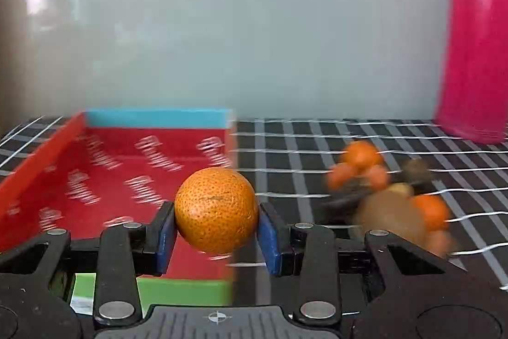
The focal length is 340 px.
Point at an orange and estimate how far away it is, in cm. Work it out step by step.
Pixel: (216, 210)
Opposite edges: (184, 238), (248, 182)
Span in pixels = sqrt((248 - 184)^2 + (238 - 182)^2) = 85 px
Actual span: about 3.2 cm
Distance from the camera = focal length * actual span / span in pixels = 340 * 3.2 / 85 = 12.8 cm
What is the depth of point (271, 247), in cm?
10.6
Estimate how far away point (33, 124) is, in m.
0.49
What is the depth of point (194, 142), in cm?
38.0
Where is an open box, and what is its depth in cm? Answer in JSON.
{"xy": [107, 174], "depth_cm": 35.2}
